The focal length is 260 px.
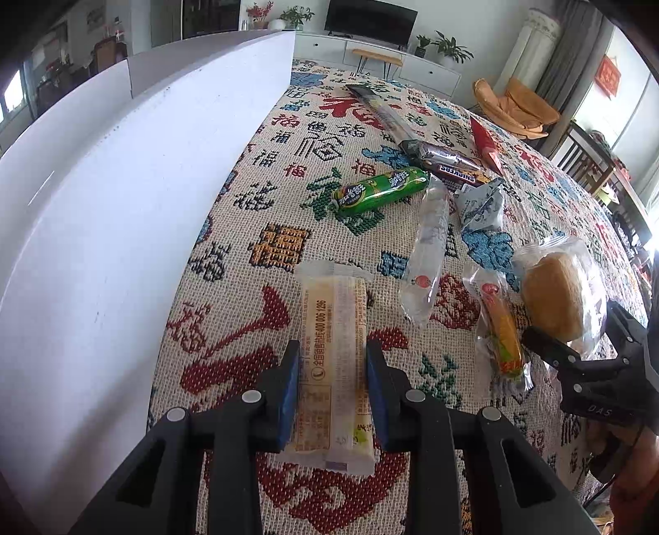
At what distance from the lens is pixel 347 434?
89 millimetres

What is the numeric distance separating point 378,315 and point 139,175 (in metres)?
0.138

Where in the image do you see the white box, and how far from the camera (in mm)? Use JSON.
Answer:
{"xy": [122, 206], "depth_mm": 68}

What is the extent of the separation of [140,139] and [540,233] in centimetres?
36.2

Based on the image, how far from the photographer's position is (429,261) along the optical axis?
0.150 meters

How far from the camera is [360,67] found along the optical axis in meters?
1.937

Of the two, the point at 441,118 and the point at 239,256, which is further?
the point at 441,118

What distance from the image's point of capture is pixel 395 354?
130 millimetres

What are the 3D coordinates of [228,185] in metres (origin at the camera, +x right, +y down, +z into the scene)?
(-0.079, -0.065, 0.181)

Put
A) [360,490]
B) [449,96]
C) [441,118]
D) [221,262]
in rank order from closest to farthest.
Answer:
[360,490] → [221,262] → [441,118] → [449,96]

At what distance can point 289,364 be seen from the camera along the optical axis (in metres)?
0.094

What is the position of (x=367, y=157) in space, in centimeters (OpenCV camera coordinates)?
(3.6, -10.7, 22.8)

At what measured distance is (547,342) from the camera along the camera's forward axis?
12.5cm

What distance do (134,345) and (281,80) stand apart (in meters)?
0.327

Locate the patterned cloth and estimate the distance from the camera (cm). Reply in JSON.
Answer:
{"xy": [230, 297], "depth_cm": 13.4}

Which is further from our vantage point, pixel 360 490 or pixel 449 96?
pixel 449 96

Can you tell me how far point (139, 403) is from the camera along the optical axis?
8.3 cm

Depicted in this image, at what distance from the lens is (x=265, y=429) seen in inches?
2.47

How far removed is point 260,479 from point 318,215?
16.5 centimetres
